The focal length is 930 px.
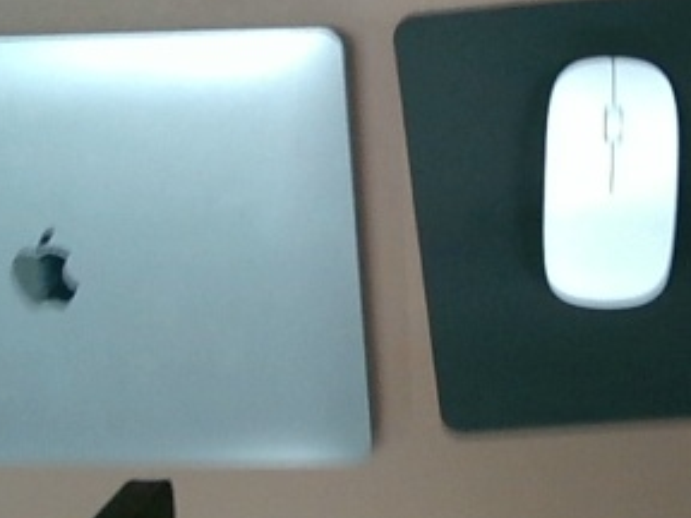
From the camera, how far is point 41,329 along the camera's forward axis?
0.484m

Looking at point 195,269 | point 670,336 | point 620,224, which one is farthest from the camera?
point 195,269

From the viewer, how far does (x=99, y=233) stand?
461mm

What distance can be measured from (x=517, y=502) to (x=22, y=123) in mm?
299

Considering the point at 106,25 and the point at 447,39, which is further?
the point at 106,25

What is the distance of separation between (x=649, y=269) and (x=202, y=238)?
0.206 metres

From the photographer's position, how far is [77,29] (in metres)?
0.437

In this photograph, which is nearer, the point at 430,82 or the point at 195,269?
the point at 430,82

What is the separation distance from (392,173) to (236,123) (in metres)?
0.074

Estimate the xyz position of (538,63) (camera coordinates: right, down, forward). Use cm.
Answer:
(8.5, -8.7, 40.1)

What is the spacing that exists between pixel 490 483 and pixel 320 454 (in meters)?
0.086

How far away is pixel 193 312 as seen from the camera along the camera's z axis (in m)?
0.465

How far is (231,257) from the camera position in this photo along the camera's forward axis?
0.452m

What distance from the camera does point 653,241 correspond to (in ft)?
1.295

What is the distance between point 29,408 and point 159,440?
66mm

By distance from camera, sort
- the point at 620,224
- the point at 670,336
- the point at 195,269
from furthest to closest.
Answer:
the point at 195,269
the point at 670,336
the point at 620,224

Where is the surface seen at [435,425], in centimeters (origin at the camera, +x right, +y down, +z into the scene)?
(4.6, 8.2, 46.8)

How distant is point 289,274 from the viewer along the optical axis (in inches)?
17.66

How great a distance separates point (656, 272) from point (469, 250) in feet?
0.287

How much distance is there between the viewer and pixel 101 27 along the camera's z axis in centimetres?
43.5

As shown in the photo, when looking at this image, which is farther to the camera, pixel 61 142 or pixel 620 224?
pixel 61 142

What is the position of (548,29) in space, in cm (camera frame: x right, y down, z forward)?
(8.9, -10.1, 39.5)

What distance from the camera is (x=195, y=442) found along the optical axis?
0.490 m
